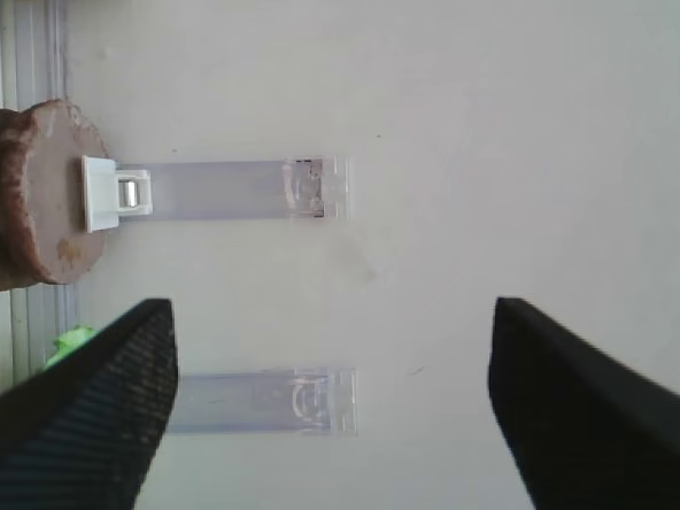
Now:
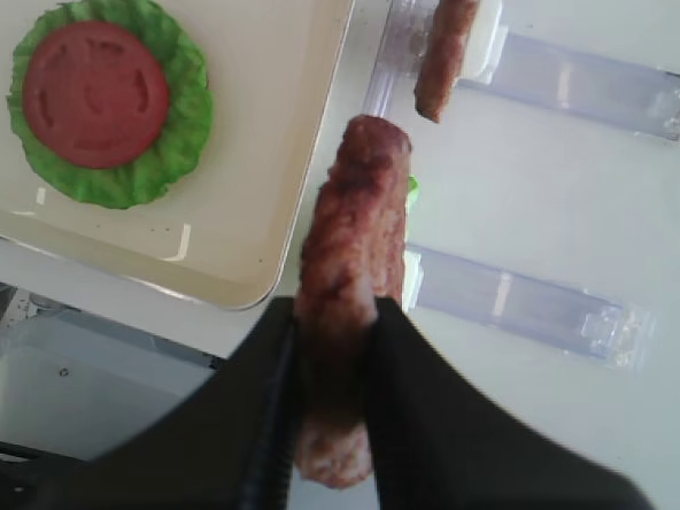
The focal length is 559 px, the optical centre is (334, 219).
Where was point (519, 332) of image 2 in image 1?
[250, 427]
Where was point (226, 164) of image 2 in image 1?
out of view
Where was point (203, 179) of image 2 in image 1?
out of view
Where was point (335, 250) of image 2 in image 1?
moved
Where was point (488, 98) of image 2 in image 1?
[154, 224]
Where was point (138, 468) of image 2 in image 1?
on the gripper
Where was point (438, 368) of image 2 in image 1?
on the gripper
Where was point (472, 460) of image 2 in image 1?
on the gripper
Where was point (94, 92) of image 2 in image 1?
out of view
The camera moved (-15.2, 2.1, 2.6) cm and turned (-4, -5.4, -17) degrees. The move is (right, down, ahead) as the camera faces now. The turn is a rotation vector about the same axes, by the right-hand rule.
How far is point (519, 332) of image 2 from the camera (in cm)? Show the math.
In image 1: (250, 427)
Lens distortion: small
With the camera's turn undone = (250, 427) rotated by (4, 5.4, 17) degrees = (254, 357)
Shift in x = 254 - 519 = -265 px
Pixels from centre = 254 - 334 = -80 px
Depth = (focal length · move right - pixels from centre · move ahead) / shift = (559 · (-15.2) - (-80) · 2.6) / (-265) = (-8496.8 - (-208)) / (-265) = -8288.8 / (-265) = 31.3 cm
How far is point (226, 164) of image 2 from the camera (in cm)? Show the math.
In image 1: out of view, so can't triangulate
Estimated depth ≈ 33.3 cm
